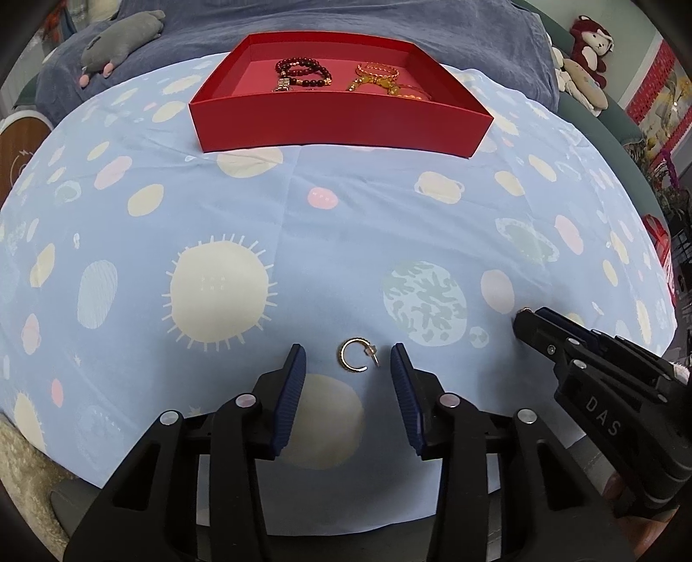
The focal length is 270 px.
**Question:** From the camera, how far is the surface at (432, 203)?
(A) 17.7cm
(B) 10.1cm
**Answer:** A

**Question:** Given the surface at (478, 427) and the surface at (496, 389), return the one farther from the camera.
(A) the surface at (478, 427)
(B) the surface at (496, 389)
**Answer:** B

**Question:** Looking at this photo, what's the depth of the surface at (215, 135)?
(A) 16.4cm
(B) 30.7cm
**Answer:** A

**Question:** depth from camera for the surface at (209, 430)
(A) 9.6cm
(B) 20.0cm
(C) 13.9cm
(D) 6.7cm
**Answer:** D

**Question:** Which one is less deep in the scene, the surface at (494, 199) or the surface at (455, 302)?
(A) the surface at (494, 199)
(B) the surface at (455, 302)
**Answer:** B

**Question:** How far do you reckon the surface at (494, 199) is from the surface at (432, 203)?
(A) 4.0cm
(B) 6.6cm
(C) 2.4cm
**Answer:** B

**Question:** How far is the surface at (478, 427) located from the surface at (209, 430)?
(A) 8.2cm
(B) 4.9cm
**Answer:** A

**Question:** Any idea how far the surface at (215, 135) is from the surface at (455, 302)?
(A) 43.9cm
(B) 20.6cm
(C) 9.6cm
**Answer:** B

